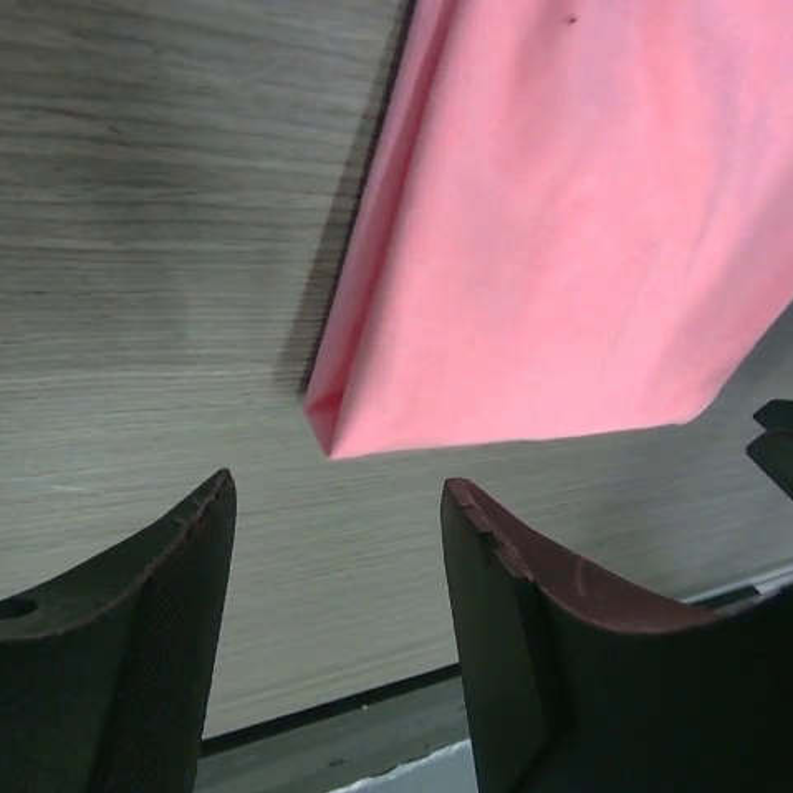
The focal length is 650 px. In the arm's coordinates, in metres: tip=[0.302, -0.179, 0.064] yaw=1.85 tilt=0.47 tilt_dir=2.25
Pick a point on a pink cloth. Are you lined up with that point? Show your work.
Pink cloth: at (611, 182)
Where the gripper would land: (268, 362)
Gap right in the picture ≈ 0.094 m
Gap up in the picture ≈ 0.043 m
Picture right, in the arm's axes = (cos(yaw), sin(yaw)) = (cos(1.85), sin(1.85)) = (-0.276, 0.961)
Picture up, in the arm's axes = (-sin(yaw), cos(yaw)) = (-0.961, -0.276)
Move = gap right × picture right + gap up × picture up = 0.094 × (-0.276, 0.961) + 0.043 × (-0.961, -0.276) = (-0.067, 0.078) m
New position = tip + move = (0.302, -0.179) + (-0.067, 0.078) = (0.235, -0.101) m
Length of the move = √((-0.067)² + 0.078²) = 0.103 m
Lined up (within 0.02 m)? 0.103 ≥ 0.02, so no
